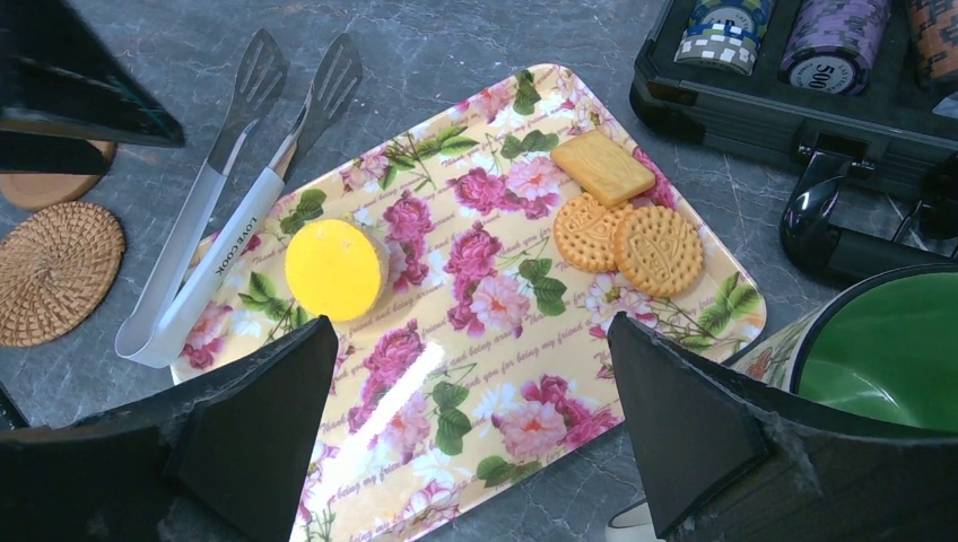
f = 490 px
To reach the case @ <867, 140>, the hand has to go right.
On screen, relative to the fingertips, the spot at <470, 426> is lower.
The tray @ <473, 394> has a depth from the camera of 25.5 cm.
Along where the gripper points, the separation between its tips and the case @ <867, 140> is 11.0 cm.
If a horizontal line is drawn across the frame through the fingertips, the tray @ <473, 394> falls below it.
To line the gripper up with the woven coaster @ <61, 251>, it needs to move 28.6 cm left.
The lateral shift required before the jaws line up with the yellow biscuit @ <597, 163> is 7.0 cm right.
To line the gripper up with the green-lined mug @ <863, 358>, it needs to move 16.8 cm right.
